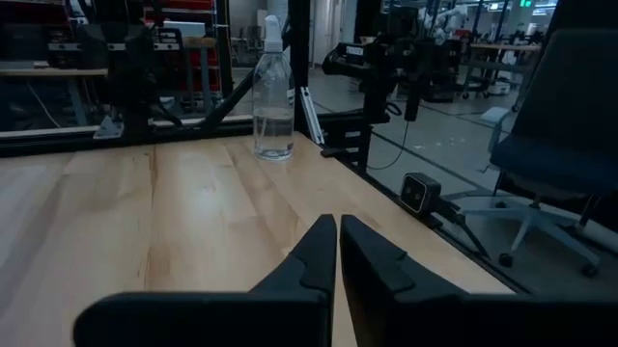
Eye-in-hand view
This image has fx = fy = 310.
Next: the spot at pixel (430, 234) or the spot at pixel (369, 138), which is closer to the camera? Tell me briefly.
Closer: the spot at pixel (430, 234)
What margin of depth does the spot at pixel (557, 150) have over the spot at pixel (80, 242)? Answer in a sentence.
The spot at pixel (557, 150) is 105.0cm farther back.
Depth to the spot at pixel (166, 235), please. Tell me briefly.
38.2cm or so.
